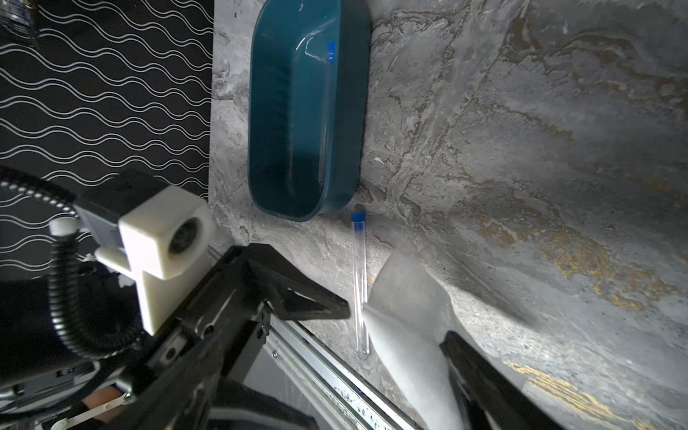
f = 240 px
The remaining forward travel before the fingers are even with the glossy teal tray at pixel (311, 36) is 33 centimetres.
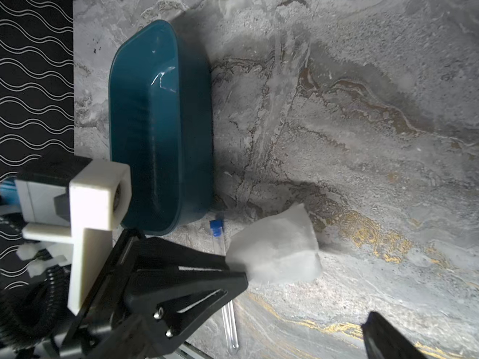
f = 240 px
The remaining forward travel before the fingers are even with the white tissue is 9 centimetres.
